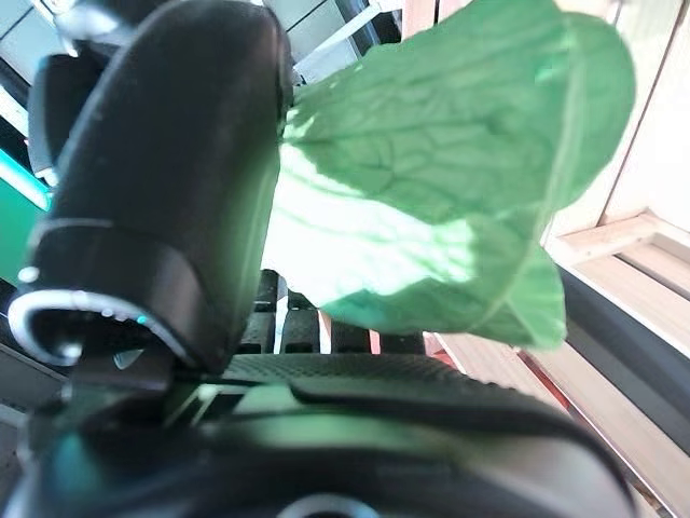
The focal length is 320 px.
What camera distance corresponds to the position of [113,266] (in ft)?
0.163

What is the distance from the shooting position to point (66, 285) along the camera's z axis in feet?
0.159

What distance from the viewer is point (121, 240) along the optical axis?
0.051m

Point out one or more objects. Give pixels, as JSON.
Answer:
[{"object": "green leaf", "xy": [442, 183]}]
